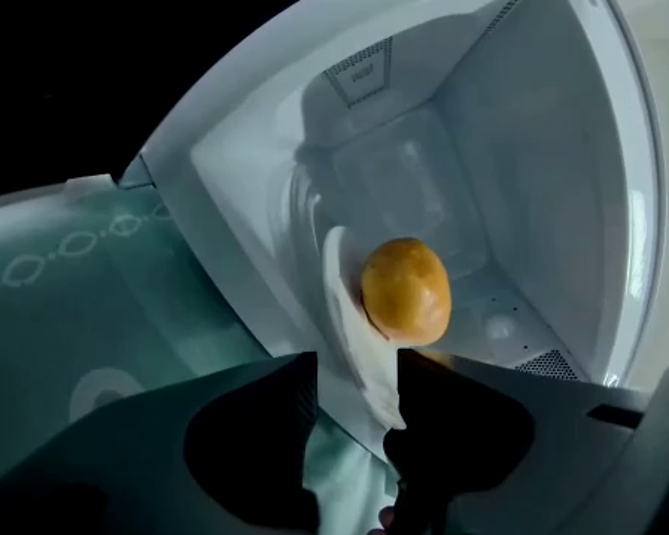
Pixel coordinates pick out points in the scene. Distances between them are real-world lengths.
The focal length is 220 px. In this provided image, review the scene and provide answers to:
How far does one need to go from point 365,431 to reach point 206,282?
0.146 meters

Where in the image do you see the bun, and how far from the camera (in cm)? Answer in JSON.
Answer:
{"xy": [407, 289], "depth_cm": 12.5}

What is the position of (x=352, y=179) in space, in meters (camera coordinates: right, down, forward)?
(0.025, -0.126, 0.306)

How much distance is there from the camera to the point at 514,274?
0.256 m

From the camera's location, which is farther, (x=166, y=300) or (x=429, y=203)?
(x=429, y=203)

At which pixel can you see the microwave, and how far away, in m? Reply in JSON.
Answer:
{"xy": [531, 137], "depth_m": 0.128}

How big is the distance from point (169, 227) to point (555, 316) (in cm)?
33.9

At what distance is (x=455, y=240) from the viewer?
1.087 ft

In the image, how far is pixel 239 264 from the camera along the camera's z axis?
0.334ft

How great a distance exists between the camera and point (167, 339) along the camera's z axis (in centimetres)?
8.9

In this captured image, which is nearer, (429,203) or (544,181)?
(544,181)

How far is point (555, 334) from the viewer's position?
0.576 ft

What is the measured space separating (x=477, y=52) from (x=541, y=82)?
61mm

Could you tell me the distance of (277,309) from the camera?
110 millimetres

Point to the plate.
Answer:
[341,301]

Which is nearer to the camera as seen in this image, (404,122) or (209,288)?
(209,288)

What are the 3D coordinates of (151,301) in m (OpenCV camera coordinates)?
(-0.082, 0.017, 0.088)

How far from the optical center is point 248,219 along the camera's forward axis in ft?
0.330

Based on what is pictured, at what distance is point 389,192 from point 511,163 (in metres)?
0.175

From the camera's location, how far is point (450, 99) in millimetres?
198
